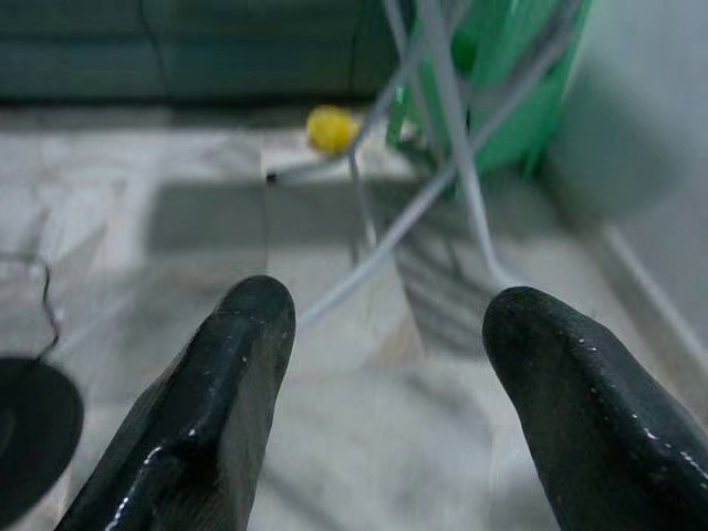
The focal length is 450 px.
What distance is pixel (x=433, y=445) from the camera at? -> Pixel (x=433, y=445) sits 77.1 cm from the camera.
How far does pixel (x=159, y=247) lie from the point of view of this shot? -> The estimated depth of pixel (x=159, y=247) from the camera is 99.9 cm.
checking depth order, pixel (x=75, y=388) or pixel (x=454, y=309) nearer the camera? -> Of pixel (x=75, y=388) and pixel (x=454, y=309), the shallower in depth is pixel (x=75, y=388).
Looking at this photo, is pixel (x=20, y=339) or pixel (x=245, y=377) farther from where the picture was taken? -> Of pixel (x=20, y=339) and pixel (x=245, y=377), the more distant from the viewpoint is pixel (x=20, y=339).
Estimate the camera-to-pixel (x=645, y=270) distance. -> The distance between the lens and pixel (x=645, y=270) is 95.4 cm.
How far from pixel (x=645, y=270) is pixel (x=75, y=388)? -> Measured in 3D, the distance from pixel (x=75, y=388) to pixel (x=645, y=270) is 113.8 cm.
